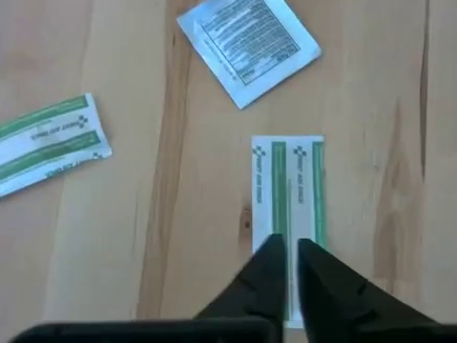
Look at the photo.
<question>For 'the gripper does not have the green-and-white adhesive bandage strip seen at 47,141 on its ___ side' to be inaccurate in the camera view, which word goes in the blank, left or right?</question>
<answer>Left.</answer>
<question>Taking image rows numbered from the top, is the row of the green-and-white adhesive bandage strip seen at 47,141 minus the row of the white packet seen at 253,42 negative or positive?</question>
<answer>Positive.</answer>
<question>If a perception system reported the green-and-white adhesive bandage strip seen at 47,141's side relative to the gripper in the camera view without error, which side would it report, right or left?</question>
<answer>Left.</answer>
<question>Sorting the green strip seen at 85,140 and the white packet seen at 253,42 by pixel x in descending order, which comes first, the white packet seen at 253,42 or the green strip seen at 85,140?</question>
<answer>The white packet.</answer>
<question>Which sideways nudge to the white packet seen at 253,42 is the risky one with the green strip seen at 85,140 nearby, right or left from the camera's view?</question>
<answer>Left.</answer>
